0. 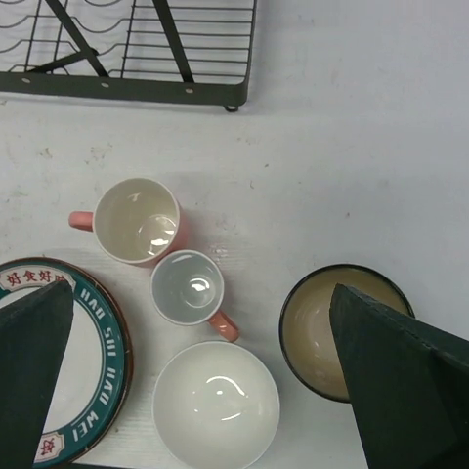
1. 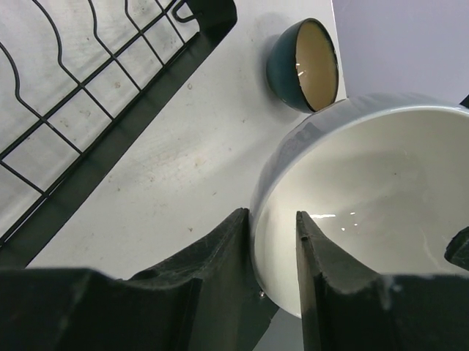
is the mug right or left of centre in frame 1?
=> right
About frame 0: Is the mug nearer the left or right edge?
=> left
